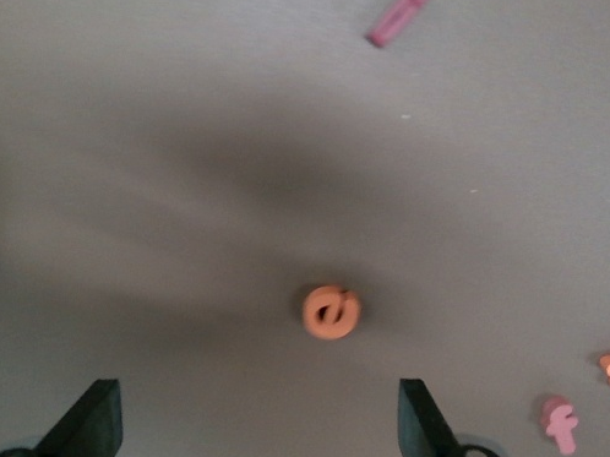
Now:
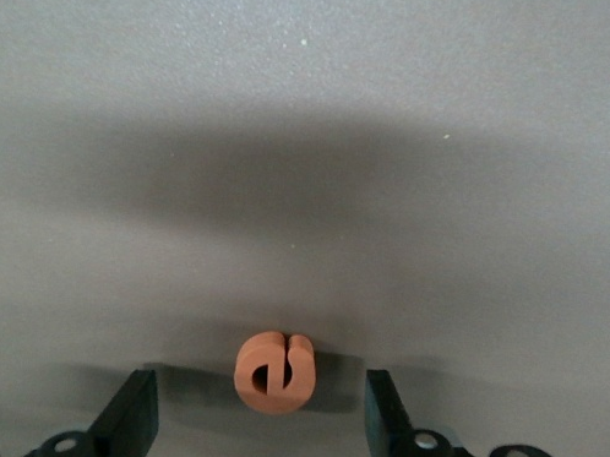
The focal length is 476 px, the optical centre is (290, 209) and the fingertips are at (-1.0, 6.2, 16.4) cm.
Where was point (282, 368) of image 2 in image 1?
[337, 309]
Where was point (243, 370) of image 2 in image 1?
[312, 307]
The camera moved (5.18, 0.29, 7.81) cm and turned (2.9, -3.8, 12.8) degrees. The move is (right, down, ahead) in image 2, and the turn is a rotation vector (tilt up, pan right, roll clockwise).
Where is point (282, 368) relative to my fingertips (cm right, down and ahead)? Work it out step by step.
Match in image 1: (337, 309)
Lens distortion: small
Without the rotation = (337, 309) rotated by (-2.9, 3.8, -12.8) degrees = (394, 319)
Shift in x = 394 - 282 = 112 px
Pixels from centre = 394 - 290 = 104 px
Depth = (focal length × move right - pixels from centre × move ahead) / shift = (476 × 5.18 - 104 × 7.81) / 112 = (2465.68 - 812.24) / 112 = 1653.44 / 112 = 14.8 cm
Right of the camera = (x - centre x) × depth / focal length = (282 - 290) × 14.8 / 476 = -0.2 cm
Down from the camera = (y - centre y) × depth / focal length = (368 - 209) × 14.8 / 476 = 4.9 cm
Offset = (right, down, depth) - fingertips = (-0.2, 4.9, 14.8) - (-1.0, 6.2, 16.4) = (0.8, -1.3, -1.6) cm
Would the fingertips close on that exact spot? maybe
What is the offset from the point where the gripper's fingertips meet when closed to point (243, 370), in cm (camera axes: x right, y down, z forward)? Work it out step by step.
Match in image 1: (312, 307)
Lens distortion: small
Without the rotation = (312, 307) rotated by (-2.9, 3.8, -12.8) degrees = (368, 322)
Shift in x = 368 - 243 = 125 px
Pixels from centre = 368 - 290 = 78 px
Depth = (focal length × move right - pixels from centre × move ahead) / shift = (476 × 5.18 - 78 × 7.81) / 125 = (2465.68 - 609.18) / 125 = 1856.5 / 125 = 14.9 cm
Right of the camera = (x - centre x) × depth / focal length = (243 - 290) × 14.9 / 476 = -1.5 cm
Down from the camera = (y - centre y) × depth / focal length = (370 - 209) × 14.9 / 476 = 5.0 cm
Offset = (right, down, depth) - fingertips = (-1.5, 5.0, 14.9) - (-1.0, 6.2, 16.4) = (-0.5, -1.2, -1.5) cm
Would the fingertips close on that exact spot? maybe
